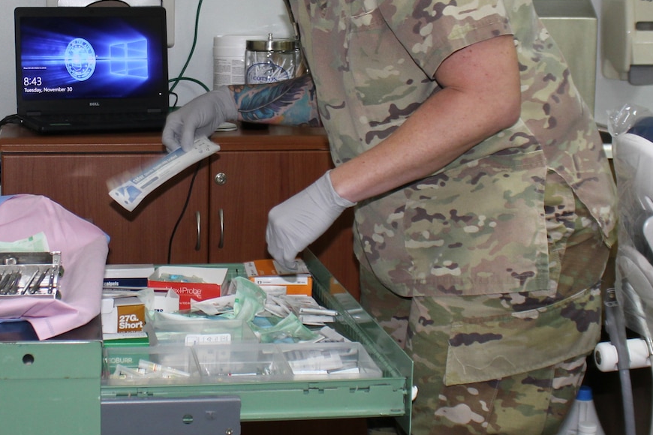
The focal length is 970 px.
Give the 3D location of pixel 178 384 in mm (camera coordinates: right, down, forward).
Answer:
(-180, 200, 1177)

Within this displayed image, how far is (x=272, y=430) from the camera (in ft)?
7.18

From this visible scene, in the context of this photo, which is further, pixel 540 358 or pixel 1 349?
pixel 540 358

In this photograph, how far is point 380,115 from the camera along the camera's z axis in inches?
57.3

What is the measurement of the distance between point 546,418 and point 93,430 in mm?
670

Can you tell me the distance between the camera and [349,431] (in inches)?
87.9

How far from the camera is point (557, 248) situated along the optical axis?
1456 millimetres

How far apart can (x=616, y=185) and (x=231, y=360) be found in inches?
24.4

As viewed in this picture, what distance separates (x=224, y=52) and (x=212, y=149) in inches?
28.7

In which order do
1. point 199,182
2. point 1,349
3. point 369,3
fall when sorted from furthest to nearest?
1. point 199,182
2. point 369,3
3. point 1,349

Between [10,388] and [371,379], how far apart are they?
44 cm

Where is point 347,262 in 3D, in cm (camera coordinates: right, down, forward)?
(4, 10, 223)

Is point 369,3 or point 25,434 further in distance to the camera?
point 369,3

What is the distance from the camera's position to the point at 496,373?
1.43 meters

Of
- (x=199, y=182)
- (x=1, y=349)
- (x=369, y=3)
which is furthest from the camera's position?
(x=199, y=182)

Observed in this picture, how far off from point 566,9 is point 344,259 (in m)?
1.00

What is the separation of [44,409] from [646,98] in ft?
6.89

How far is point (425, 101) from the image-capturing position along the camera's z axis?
4.58 feet

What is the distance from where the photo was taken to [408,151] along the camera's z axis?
133 centimetres

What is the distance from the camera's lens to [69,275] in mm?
1369

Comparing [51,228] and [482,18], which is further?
[51,228]

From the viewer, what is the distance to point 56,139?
2077mm

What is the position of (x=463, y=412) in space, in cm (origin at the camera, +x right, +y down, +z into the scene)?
(19, 28, 144)
